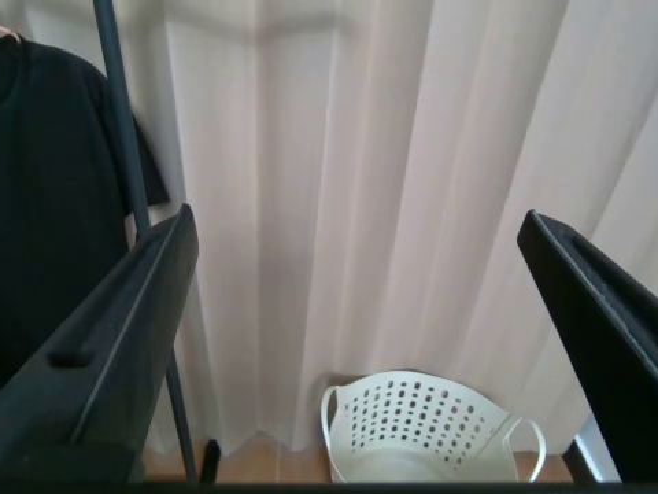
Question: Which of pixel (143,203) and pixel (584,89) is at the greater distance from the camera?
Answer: Pixel (584,89), I'd say.

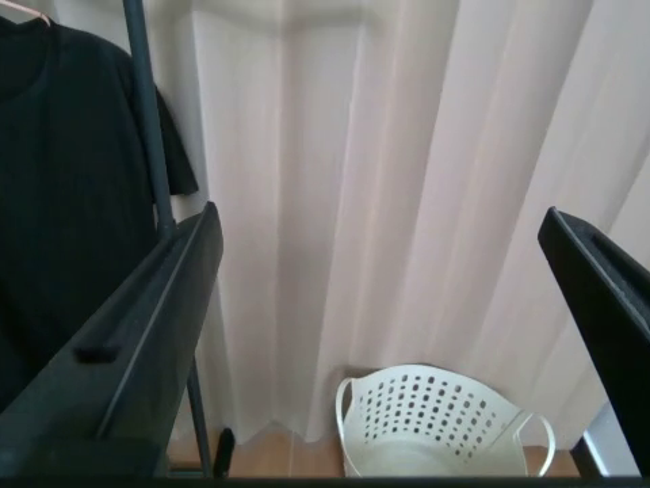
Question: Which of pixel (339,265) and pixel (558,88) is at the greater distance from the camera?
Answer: Pixel (339,265), I'd say.

